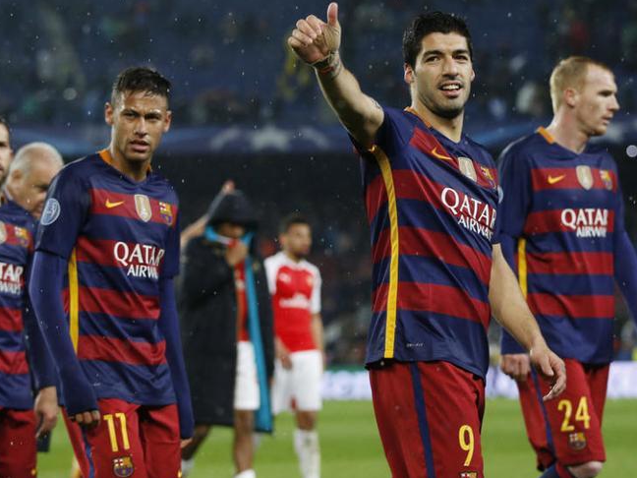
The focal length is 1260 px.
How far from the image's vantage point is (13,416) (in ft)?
19.2

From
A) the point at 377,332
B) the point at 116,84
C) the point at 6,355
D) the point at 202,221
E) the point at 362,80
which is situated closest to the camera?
the point at 377,332

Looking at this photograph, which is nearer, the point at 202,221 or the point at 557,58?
the point at 202,221

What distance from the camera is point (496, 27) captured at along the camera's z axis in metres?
30.6

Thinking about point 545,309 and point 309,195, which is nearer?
point 545,309

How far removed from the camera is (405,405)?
3961mm

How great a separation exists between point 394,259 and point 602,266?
94.7 inches

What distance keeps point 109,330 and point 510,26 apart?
88.3 ft

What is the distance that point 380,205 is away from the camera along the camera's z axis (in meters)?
4.12

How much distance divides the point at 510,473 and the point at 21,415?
18.2 ft

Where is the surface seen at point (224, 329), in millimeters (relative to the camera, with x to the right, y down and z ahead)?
(-645, 625, 8663)

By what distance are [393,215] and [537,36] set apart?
26.7m

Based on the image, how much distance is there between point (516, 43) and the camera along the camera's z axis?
29.9 meters

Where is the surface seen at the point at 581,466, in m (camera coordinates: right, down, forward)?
(1.24, 1.07, 5.95)

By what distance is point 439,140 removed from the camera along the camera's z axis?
13.7 ft

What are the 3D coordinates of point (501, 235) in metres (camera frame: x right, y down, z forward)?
(0.87, -0.02, 6.04)

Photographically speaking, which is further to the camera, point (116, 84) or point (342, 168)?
point (342, 168)

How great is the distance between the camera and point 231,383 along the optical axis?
8586 mm

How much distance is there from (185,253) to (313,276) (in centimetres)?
278

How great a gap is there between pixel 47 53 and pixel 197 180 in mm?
4678

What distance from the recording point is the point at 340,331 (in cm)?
2535

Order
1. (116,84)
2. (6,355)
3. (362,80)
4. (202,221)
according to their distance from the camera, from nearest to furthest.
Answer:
(116,84) → (6,355) → (202,221) → (362,80)

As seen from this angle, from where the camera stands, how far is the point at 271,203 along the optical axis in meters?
30.7
